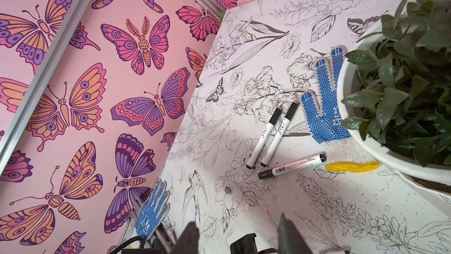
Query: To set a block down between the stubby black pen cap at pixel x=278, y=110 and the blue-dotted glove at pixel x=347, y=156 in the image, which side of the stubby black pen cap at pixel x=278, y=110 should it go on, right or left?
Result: Right.
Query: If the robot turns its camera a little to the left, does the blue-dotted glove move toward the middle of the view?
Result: No.
